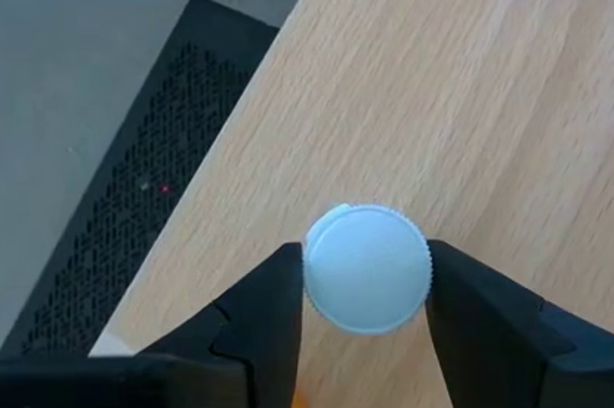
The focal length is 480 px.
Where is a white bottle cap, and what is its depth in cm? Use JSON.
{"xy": [367, 269], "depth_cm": 9.5}
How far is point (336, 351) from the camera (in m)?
0.155
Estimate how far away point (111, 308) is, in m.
0.609
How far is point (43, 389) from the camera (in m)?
0.036
